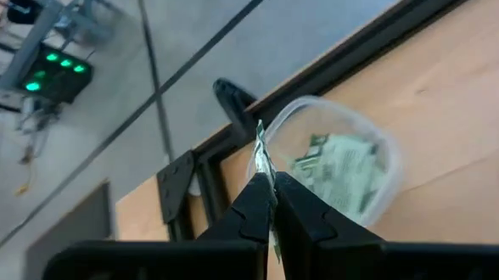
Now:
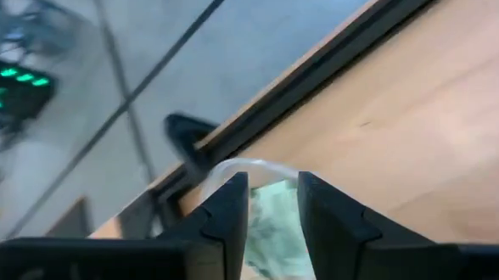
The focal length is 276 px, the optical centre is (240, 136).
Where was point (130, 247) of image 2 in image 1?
on the gripper
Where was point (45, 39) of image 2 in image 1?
[87, 29]
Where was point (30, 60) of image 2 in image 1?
[70, 48]
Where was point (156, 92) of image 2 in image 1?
[187, 85]
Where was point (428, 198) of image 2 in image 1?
[488, 163]
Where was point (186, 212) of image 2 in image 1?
[225, 175]
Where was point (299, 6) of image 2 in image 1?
[337, 10]
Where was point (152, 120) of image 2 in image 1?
[180, 113]
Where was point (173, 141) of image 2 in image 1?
[221, 104]
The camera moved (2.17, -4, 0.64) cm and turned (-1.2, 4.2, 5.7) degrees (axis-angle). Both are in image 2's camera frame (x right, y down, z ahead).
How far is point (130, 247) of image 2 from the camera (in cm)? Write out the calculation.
Match in image 1: it moves with the camera, so can't triangulate
Depth by eye ≈ 3.5 cm
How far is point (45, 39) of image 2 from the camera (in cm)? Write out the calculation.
Match in image 1: (87, 29)
Lens distortion: small
Corrected for the turn = (87, 29) rotated by (1.2, -4.2, -5.7) degrees = (47, 35)
Shift in y = 35 - 39 = -4 px, too small to triangulate
Depth by eye ≈ 247.1 cm
